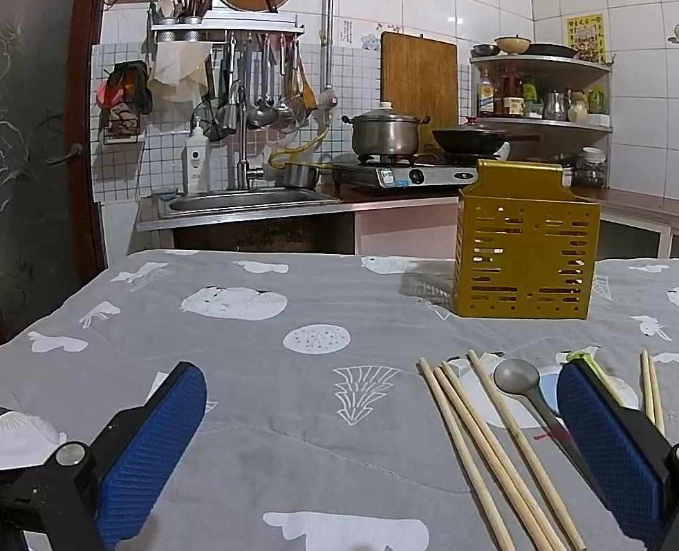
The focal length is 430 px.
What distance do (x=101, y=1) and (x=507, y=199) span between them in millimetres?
1630

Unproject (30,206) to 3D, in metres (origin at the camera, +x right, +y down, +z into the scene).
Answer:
(-1.210, -0.241, 1.328)

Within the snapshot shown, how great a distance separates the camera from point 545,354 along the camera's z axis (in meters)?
0.349

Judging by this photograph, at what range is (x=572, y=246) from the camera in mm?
402

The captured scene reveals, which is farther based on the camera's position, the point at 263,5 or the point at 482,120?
the point at 482,120

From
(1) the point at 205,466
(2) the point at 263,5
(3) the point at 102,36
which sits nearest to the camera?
(1) the point at 205,466

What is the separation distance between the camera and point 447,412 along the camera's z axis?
0.276 m

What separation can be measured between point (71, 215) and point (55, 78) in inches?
20.97

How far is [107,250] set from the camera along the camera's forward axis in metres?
1.481

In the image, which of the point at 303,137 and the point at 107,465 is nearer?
the point at 107,465

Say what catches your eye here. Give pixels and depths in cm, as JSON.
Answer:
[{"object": "mustard-yellow perforated metal utensil holder", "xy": [525, 250], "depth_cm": 41.3}, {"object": "small grey metal spoon", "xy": [514, 378], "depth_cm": 30.4}]

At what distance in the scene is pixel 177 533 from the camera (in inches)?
6.98

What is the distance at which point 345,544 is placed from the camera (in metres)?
0.178

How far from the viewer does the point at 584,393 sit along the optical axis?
0.291 ft

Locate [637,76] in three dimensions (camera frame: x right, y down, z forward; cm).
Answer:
(145.1, -96.3, 155.1)

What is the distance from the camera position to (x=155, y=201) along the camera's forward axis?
4.337ft

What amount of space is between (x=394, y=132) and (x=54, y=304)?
150.1cm

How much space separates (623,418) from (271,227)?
46.54 inches
